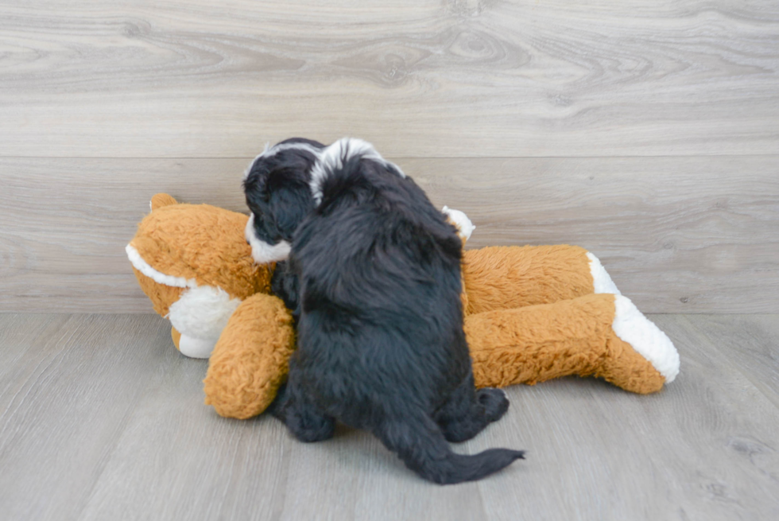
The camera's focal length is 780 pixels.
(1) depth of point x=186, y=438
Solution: ~68.3cm
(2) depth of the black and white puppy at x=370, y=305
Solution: ~61.2cm
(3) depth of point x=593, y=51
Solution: ~80.5cm
